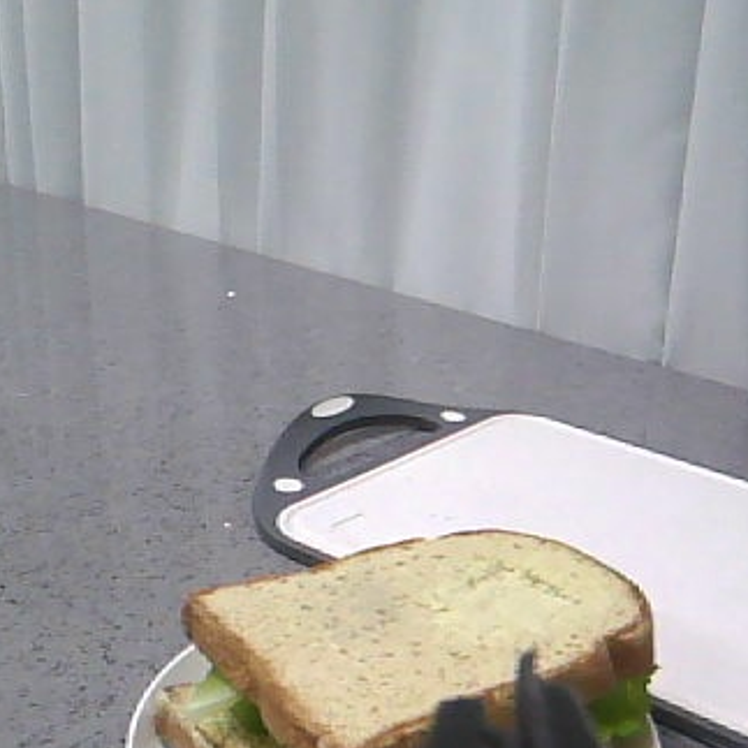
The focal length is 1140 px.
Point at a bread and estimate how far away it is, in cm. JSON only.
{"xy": [348, 647], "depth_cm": 36.4}
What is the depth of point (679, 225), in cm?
83.4
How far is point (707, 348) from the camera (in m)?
0.858
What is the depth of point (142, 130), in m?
1.124
